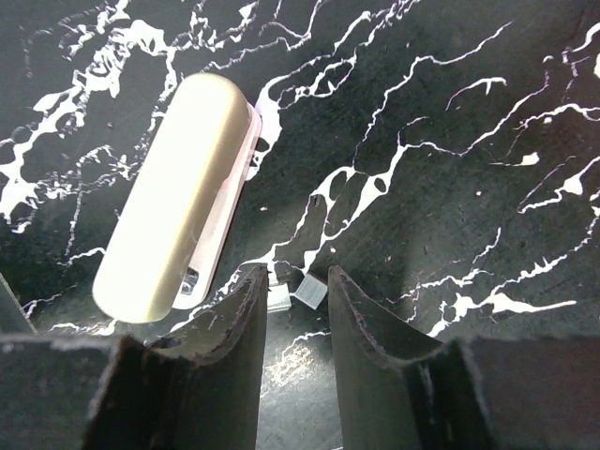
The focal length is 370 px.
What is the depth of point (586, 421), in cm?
3.0
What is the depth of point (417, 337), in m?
0.077
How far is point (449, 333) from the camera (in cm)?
16.7
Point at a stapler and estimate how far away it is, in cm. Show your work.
Pixel: (172, 229)
Opposite edges: (136, 323), (231, 82)
Apparent size = sqrt((231 - 136)^2 + (323 - 82)^2) = 259 px
Real size: about 10.1 cm
Depth = focal length * real size / apparent size = 370 * 10.1 / 259 = 14.4 cm
